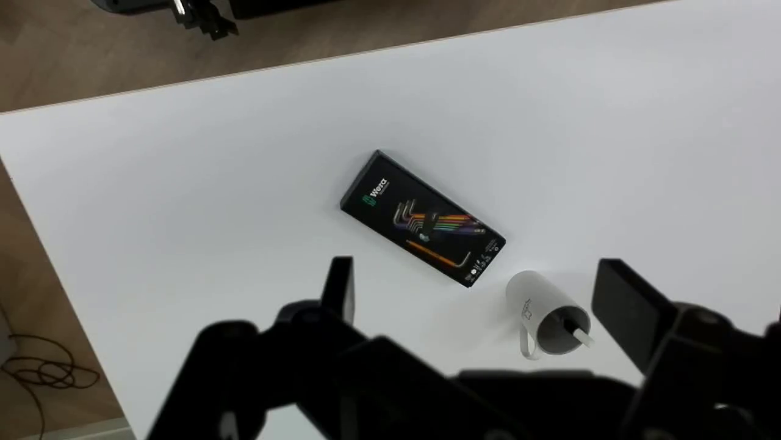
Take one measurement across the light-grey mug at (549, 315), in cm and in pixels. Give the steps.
Actual span ≈ 13.4 cm
Edges: (537, 272), (561, 354)
Span in pixels = √((561 - 537)² + (354 - 272)²) = 85 px
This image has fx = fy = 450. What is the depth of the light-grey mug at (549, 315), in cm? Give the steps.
Depth = focal length × actual span / span in pixels = 450 × 13.4 / 85 = 70.9 cm
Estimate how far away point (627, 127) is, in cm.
69.3
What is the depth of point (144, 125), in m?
0.584
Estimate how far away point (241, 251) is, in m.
0.660
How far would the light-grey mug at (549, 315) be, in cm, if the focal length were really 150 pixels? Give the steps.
Depth = focal length × actual span / span in pixels = 150 × 13.4 / 85 = 23.6 cm
